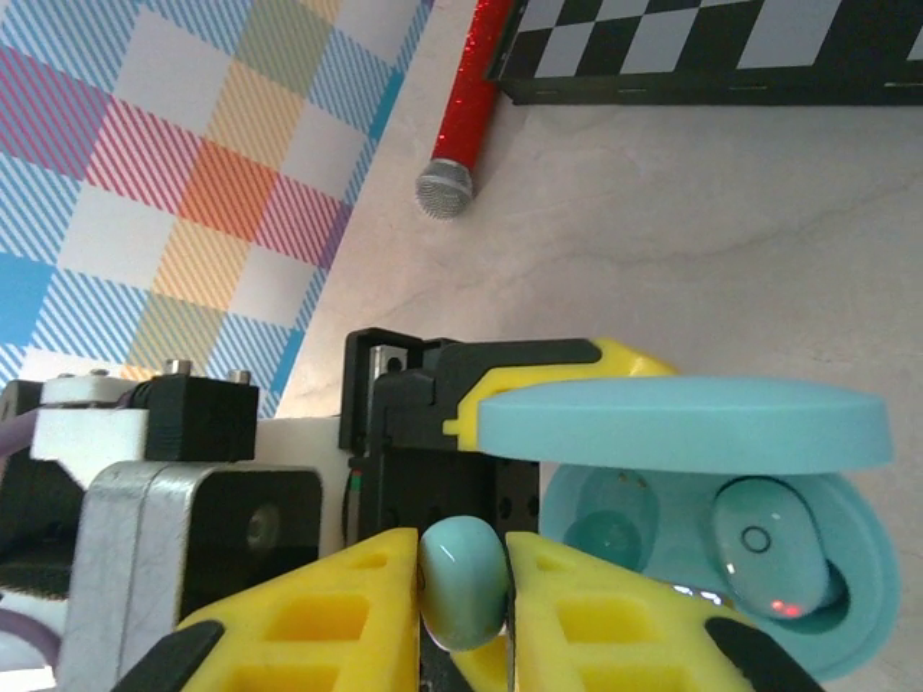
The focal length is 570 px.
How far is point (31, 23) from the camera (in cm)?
48.7
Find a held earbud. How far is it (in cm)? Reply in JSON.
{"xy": [465, 584], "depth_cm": 7.7}
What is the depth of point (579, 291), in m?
0.406
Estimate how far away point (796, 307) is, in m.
0.302
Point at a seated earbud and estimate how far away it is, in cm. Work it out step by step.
Position in the image: (772, 555)
Opposite edges: (721, 565), (817, 532)
Span in the image = sqrt((817 - 721)^2 + (565 - 532)^2) = 102 px
Actual span: about 1.5 cm
Depth = focal length * actual span / span in the image = 570 * 1.5 / 102 = 8.4 cm
